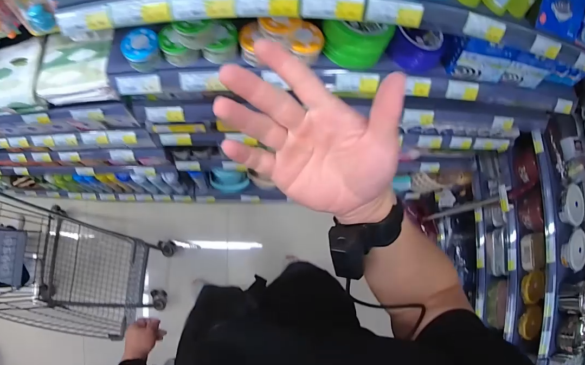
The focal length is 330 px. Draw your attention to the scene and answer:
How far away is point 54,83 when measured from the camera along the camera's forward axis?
0.57 meters

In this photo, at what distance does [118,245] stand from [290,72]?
1220mm

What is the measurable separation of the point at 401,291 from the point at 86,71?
27.10 inches

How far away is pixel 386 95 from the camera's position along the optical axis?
0.24m

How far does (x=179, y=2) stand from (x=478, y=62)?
1.810ft

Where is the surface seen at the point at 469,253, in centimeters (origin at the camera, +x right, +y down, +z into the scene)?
(91.1, 35.6, 148.6)

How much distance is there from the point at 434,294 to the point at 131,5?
1.786 feet

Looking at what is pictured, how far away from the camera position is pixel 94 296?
115.5 cm

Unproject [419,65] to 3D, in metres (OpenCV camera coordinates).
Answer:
(0.258, -0.220, 0.593)

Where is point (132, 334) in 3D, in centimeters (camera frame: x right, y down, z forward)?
(-34.1, 35.4, 63.4)

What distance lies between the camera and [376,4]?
0.39 meters

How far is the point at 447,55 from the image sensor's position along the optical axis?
0.58 metres

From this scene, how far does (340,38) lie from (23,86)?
67.5 centimetres

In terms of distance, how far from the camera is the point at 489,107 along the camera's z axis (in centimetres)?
82.0

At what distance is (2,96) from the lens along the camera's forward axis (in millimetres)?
535

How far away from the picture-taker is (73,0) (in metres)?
0.33

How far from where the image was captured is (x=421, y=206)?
150.2 centimetres
